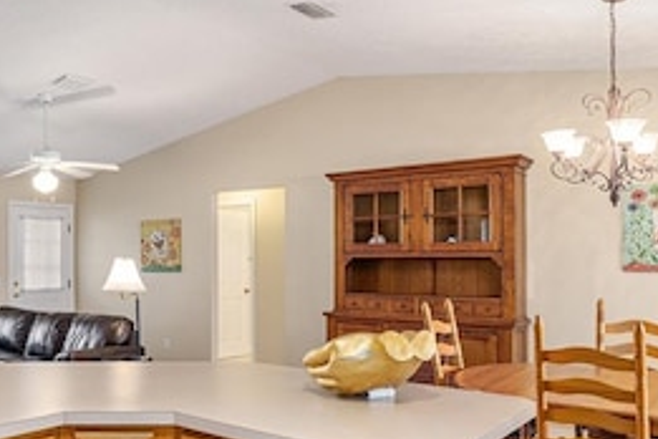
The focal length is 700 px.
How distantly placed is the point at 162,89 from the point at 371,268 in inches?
88.7

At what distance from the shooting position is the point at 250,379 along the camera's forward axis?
2433 mm

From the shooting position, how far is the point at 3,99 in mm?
5174

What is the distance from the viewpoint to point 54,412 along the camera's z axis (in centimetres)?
183

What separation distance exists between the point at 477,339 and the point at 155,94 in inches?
123

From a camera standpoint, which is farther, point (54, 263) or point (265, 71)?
point (54, 263)

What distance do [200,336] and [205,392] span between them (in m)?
5.08

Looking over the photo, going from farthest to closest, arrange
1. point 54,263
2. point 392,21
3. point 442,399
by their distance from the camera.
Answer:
point 54,263 → point 392,21 → point 442,399

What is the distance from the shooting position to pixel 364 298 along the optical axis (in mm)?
5717

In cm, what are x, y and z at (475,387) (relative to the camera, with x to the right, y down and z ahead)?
(65, 81, 360)

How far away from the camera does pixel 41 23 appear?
4007 mm

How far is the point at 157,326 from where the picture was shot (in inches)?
292

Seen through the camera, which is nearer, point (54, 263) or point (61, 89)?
point (61, 89)

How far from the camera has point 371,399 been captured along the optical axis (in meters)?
2.15

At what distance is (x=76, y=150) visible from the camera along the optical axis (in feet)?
22.8

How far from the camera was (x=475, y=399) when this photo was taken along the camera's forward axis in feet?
7.66

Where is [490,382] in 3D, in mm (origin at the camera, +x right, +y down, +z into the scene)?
(742, 811, 3744)

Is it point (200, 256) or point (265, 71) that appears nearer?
point (265, 71)

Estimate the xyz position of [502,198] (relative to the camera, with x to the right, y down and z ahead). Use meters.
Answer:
(1.11, -0.13, 5.33)

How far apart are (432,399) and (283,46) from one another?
347cm

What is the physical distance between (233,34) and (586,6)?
1.99 m

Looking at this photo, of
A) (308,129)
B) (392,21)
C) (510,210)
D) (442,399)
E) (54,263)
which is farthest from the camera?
(54,263)

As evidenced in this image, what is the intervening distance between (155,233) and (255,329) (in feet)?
4.99
